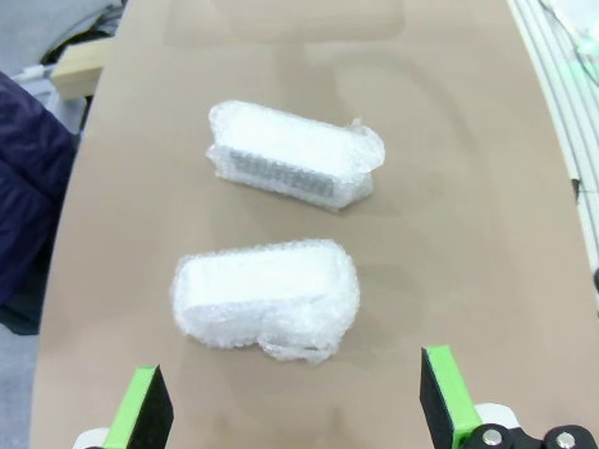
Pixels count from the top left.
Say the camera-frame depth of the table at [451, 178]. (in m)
0.492 m.
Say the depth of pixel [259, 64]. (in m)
0.576 m.
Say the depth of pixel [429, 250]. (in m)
0.460 m.
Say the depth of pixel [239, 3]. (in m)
0.631 m.
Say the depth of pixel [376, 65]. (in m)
0.564 m.
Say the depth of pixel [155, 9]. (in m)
0.641 m.
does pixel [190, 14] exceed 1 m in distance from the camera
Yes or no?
No.
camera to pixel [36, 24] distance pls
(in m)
2.022 m.
